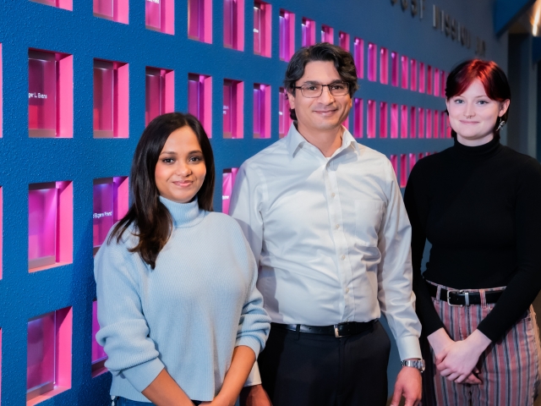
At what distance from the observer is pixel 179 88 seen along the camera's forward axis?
2.15 m

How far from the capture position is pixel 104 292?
1.47m

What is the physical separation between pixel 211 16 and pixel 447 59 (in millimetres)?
3965

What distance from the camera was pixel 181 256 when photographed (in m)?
1.53

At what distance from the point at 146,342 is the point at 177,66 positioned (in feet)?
3.22

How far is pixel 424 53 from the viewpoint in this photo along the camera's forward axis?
518cm

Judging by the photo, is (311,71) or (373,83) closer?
(311,71)

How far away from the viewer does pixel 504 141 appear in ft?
32.0

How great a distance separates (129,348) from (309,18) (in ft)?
6.85

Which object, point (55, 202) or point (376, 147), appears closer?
point (55, 202)

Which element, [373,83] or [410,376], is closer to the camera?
[410,376]

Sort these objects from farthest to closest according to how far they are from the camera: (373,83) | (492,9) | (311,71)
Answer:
(492,9) → (373,83) → (311,71)

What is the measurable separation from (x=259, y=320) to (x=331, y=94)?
0.62 metres

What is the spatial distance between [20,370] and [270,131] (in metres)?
1.47

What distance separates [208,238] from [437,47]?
437 cm

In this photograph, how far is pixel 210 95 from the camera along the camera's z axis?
91.8 inches

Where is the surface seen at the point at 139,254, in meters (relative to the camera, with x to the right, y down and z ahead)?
(-0.28, 0.11, 1.48)

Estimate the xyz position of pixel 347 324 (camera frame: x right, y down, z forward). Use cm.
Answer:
(21, 33, 185)

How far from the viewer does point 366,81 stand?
389 centimetres

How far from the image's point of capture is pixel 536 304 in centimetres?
609

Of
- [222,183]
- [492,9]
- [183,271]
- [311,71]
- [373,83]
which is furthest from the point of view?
[492,9]

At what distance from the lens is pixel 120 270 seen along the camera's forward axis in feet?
4.80

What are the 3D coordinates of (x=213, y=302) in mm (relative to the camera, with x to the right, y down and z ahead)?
(-127, 222, 1547)
